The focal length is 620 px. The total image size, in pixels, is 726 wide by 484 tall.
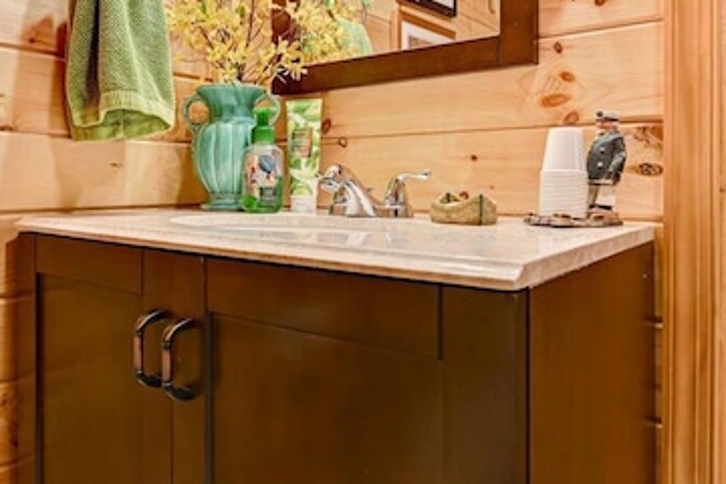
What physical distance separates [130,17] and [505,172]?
0.71 m

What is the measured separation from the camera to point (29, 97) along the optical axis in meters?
1.04

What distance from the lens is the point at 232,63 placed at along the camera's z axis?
1.21 metres

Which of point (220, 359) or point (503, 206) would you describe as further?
point (503, 206)

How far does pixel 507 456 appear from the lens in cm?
55

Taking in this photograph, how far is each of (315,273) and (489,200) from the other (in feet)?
1.38

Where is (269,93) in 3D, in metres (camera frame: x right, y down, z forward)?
(-0.20, -0.32, 1.29)

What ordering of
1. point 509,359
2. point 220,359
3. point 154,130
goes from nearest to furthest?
point 509,359 < point 220,359 < point 154,130

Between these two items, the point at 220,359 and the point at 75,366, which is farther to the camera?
the point at 75,366

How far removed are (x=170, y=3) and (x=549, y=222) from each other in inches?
33.9

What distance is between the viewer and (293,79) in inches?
51.9

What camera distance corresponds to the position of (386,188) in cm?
119

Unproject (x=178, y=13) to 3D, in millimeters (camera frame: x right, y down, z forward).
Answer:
(-372, -461, 1180)

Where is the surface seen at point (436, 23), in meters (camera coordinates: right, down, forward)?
(0.13, -0.41, 1.13)

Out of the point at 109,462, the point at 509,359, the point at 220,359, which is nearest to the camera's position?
the point at 509,359

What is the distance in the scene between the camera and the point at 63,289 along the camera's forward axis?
37.8 inches

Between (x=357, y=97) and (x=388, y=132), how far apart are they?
11 centimetres

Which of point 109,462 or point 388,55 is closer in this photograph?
point 109,462

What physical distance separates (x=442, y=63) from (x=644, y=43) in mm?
324

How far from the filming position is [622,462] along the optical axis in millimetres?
846

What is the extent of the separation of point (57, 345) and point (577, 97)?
914 mm

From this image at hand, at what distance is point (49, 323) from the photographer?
0.99m

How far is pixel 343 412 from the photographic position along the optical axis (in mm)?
641
